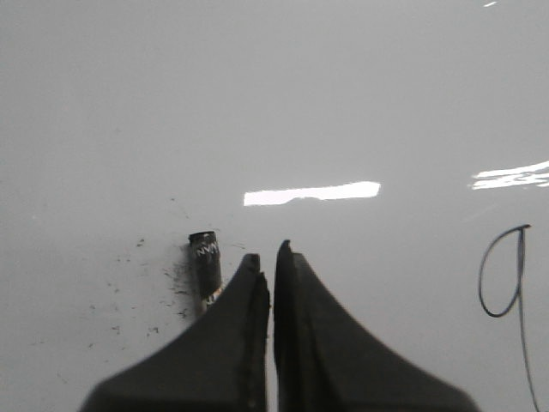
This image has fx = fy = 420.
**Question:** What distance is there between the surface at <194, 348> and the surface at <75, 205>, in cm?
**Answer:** 28.5 cm

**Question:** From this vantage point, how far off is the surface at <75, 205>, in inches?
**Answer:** 12.7 in

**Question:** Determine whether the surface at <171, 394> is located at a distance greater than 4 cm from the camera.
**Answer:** yes

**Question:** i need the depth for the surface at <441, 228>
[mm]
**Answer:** 360 mm

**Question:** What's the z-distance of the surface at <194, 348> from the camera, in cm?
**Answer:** 7.5 cm

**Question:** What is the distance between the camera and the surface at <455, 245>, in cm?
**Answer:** 36.1 cm

